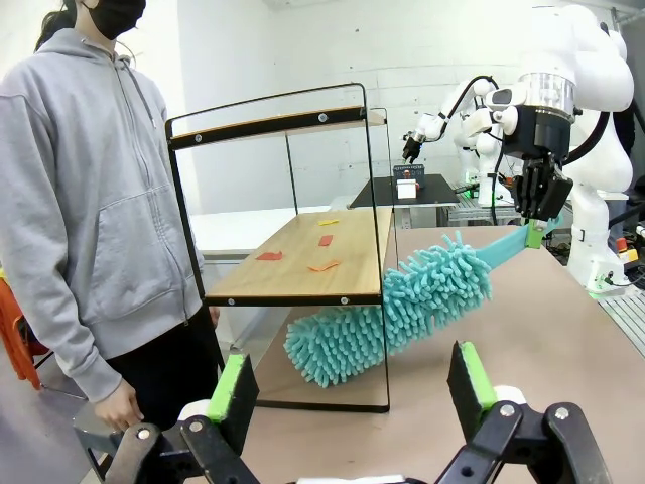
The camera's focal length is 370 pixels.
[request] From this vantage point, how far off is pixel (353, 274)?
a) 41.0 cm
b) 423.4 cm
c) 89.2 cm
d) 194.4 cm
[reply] a) 41.0 cm
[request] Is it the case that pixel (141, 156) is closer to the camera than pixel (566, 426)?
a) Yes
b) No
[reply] b) No
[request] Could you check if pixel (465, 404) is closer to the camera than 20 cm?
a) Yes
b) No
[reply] a) Yes
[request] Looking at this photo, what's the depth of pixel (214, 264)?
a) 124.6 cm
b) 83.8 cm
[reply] a) 124.6 cm
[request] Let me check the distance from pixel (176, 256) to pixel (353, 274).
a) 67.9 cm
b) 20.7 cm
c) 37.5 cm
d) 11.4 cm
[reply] c) 37.5 cm
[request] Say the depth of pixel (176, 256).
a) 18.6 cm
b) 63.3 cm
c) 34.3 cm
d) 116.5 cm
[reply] b) 63.3 cm
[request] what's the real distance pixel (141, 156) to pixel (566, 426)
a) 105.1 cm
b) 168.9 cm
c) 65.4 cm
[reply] c) 65.4 cm
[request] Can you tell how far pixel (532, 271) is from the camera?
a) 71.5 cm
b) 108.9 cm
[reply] a) 71.5 cm
